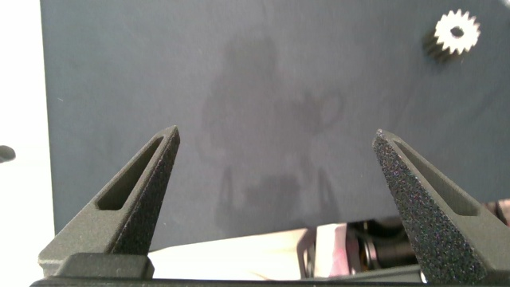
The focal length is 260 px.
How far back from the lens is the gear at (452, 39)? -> I'd estimate 25.9 cm.
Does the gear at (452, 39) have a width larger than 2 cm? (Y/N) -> Y
